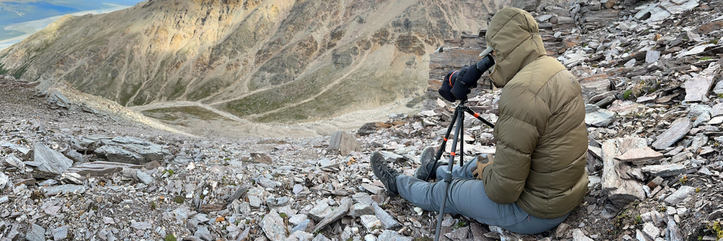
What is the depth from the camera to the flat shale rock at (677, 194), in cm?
378.9
